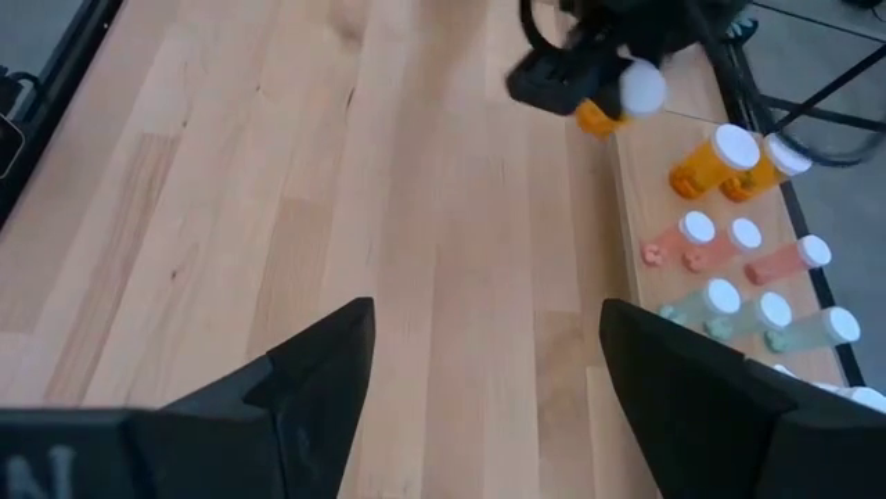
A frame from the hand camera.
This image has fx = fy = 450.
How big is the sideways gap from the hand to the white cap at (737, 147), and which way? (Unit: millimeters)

It's 252 mm right.

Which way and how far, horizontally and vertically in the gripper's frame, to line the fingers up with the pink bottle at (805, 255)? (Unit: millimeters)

The gripper should go 295 mm right and 81 mm down.

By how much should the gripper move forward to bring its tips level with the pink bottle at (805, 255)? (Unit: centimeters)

Looks like 25.5 cm.

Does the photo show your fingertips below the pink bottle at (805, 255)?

Yes.

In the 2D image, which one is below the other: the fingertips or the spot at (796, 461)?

In the 2D image, the spot at (796, 461) is below the fingertips.

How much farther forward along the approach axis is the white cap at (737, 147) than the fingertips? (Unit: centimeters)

31.0 cm in the pointing direction.

